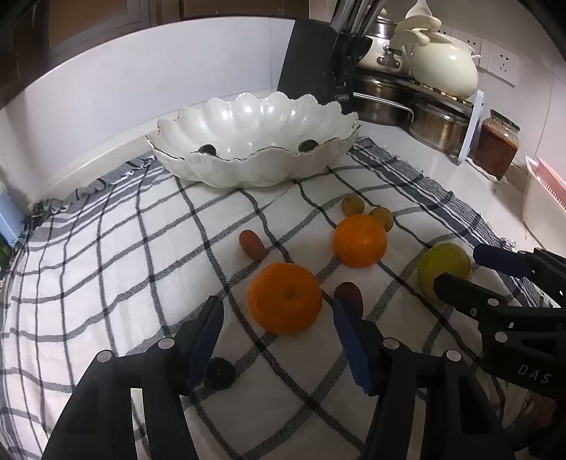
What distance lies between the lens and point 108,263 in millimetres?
183

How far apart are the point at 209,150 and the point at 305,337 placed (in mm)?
260

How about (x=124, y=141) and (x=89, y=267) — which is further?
(x=124, y=141)

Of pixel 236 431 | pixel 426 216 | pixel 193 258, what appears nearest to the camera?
pixel 236 431

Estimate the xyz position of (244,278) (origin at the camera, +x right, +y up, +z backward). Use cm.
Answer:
(-3.1, -3.9, -17.5)

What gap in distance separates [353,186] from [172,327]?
245 millimetres

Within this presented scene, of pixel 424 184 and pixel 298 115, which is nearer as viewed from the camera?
pixel 424 184

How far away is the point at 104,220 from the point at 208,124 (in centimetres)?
23.4

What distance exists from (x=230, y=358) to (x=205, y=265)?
84mm

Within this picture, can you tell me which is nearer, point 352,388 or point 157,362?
point 157,362

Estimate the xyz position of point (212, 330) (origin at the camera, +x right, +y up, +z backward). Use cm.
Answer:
(-3.2, -4.5, -9.1)

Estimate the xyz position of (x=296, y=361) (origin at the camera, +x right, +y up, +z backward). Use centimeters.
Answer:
(0.9, -8.4, -12.9)

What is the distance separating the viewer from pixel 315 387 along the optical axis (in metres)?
0.116

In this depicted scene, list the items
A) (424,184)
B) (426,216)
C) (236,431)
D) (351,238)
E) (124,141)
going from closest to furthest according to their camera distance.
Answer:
(236,431), (351,238), (426,216), (424,184), (124,141)

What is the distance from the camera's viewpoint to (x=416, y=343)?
13.1 centimetres

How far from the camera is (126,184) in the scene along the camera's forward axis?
289 mm

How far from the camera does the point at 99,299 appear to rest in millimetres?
152

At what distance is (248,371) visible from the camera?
0.404 feet

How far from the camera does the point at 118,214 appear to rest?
9.36 inches

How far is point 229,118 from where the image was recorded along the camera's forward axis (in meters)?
0.369

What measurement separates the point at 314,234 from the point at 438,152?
0.399 meters

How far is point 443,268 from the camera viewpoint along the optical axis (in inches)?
5.30

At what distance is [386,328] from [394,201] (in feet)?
0.527
